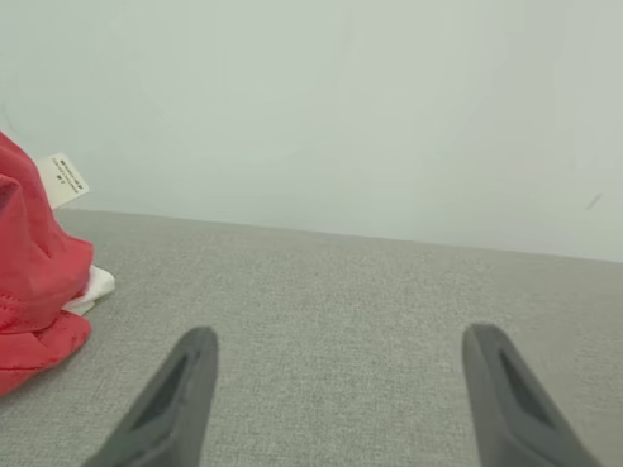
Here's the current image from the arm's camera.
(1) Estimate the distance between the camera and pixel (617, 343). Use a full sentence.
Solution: Pixel (617, 343) has a depth from the camera of 33.0 centimetres.
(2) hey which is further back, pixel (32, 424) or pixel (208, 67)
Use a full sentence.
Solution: Seen from the camera, of pixel (32, 424) and pixel (208, 67) the further one is pixel (208, 67).
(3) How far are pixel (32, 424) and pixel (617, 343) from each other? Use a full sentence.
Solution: The direct distance between pixel (32, 424) and pixel (617, 343) works out to 30.2 centimetres.
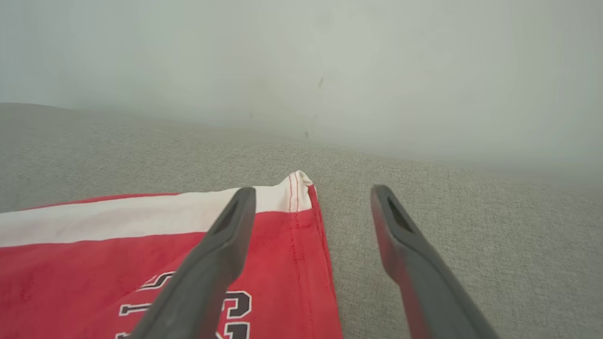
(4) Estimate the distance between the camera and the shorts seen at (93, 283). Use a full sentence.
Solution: The shorts seen at (93, 283) have a depth from the camera of 16.0 centimetres.
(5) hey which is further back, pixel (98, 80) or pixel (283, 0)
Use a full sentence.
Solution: Seen from the camera, of pixel (98, 80) and pixel (283, 0) the further one is pixel (98, 80).
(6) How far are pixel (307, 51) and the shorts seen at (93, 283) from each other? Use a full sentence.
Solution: The direct distance between pixel (307, 51) and the shorts seen at (93, 283) works out to 30.7 centimetres.
